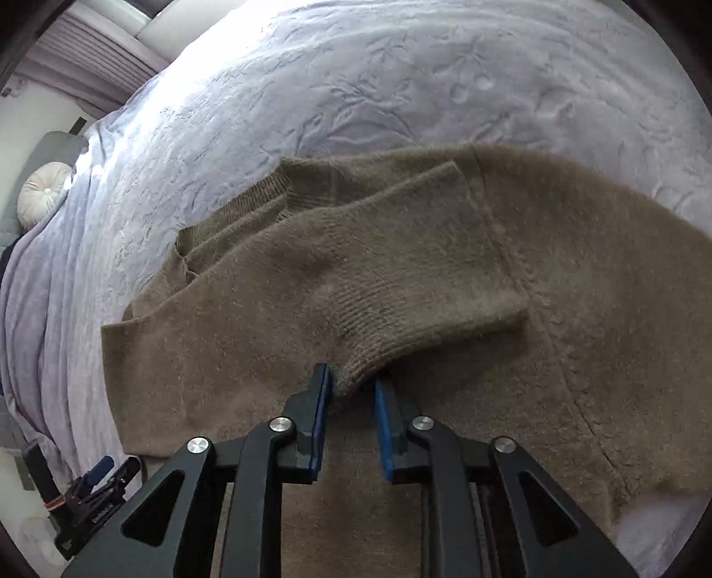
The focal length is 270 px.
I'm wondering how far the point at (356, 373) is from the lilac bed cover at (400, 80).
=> 20.9 cm
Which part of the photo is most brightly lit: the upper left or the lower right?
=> The upper left
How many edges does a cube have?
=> Twelve
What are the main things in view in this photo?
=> A brown sweater, bedding, a round cushion, curtain and gripper parts
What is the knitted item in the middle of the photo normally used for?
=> Wearing to keep warm
